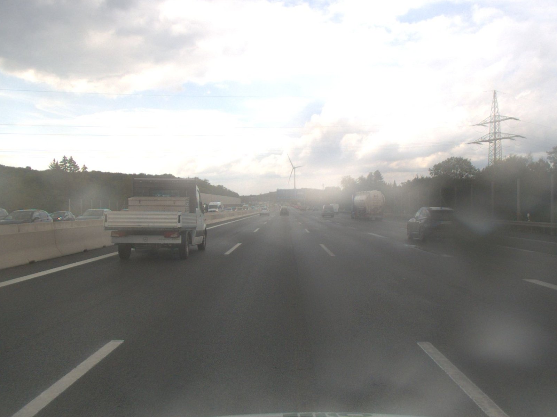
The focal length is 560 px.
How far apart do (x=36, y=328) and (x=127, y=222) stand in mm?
6381

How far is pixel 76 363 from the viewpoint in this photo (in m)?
5.60

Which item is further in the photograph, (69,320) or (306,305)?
(306,305)

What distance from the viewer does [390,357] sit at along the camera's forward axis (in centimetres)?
591

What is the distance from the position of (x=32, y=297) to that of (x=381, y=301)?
19.6 ft

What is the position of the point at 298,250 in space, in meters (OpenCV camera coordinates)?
(0.78, 1.50, 21.35)

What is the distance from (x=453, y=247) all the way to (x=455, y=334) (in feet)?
54.7

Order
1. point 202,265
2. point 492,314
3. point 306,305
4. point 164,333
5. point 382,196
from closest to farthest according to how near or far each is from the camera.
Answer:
1. point 164,333
2. point 492,314
3. point 306,305
4. point 202,265
5. point 382,196

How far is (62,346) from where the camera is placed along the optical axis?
6.23 m

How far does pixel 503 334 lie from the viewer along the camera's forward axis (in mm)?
6935

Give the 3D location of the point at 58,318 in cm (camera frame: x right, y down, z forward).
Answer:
(-305, 145, 791)

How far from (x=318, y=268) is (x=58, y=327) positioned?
27.0 feet

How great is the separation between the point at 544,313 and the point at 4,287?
969cm

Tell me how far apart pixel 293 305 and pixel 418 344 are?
311 centimetres

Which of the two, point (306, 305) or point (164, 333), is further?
point (306, 305)

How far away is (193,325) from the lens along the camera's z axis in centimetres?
735

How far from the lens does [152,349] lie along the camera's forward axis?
617 cm

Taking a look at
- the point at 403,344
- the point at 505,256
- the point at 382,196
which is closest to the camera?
the point at 403,344

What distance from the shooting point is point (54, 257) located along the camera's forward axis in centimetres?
1648

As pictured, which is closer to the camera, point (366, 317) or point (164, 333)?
point (164, 333)

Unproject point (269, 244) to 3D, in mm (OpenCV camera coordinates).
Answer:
(-403, 1502, 24881)

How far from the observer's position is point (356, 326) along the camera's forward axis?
7.50 meters

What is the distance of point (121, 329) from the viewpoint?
7.09 m
